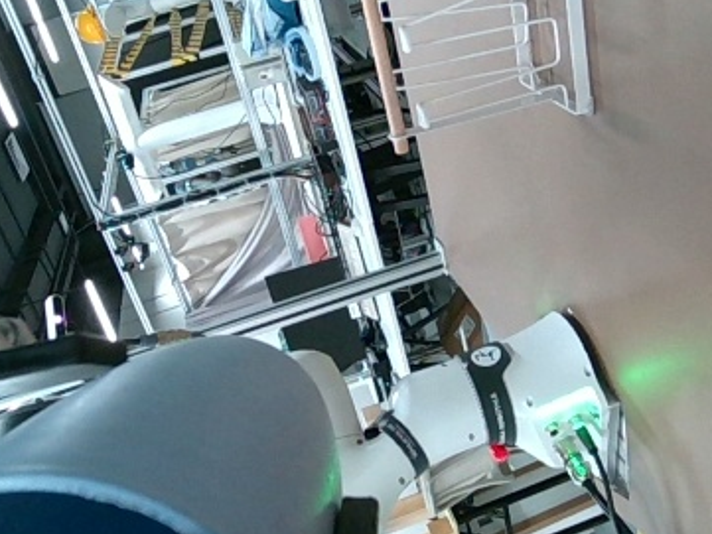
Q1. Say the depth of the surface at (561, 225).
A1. about 91.4 cm

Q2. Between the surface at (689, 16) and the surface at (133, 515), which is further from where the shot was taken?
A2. the surface at (689, 16)

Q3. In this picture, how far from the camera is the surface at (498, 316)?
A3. about 136.3 cm

